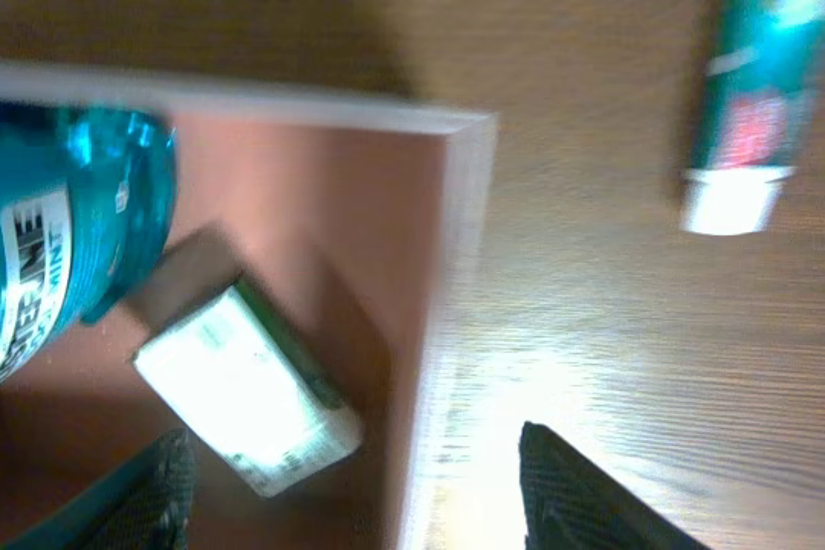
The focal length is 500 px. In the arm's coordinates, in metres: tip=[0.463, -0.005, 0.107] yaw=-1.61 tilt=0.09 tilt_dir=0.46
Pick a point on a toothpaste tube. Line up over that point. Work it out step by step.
Toothpaste tube: at (764, 66)
Where the gripper would land: (357, 258)
Error right in the picture ≈ 0.129 m
Error up in the picture ≈ 0.074 m
Picture right, in the arm's axes = (cos(yaw), sin(yaw)) = (cos(-1.61), sin(-1.61)) = (-0.039, -0.999)
Picture up, in the arm's axes = (-sin(yaw), cos(yaw)) = (0.999, -0.039)
Move = error right × picture right + error up × picture up = 0.129 × (-0.039, -0.999) + 0.074 × (0.999, -0.039) = (0.069, -0.132) m
Target = tip + move = (0.463, -0.005) + (0.069, -0.132) = (0.532, -0.137) m
Distance to move = √(0.069² + (-0.132)²) = 0.149 m
Lined up to begin with (within 0.02 m)? 0.149 ≥ 0.02, so no
